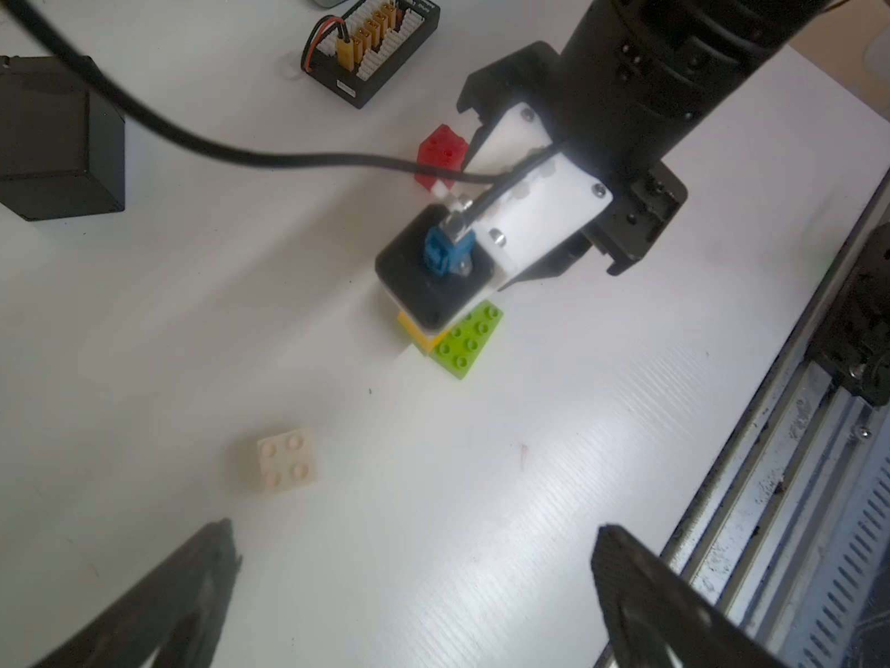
Prompt: To slide the white brick at x=287, y=465 toward the centre of the photo, which side of it should you push on, right or left?
Response: Left.

Prompt: With the gripper at the image centre, which of its sides is more likely to bump the white brick at x=287, y=465, right or left?
Response: Left.

Prompt: To centre the closed black box at x=43, y=140 in the photo, should the camera be panned right or left?
Response: Left.

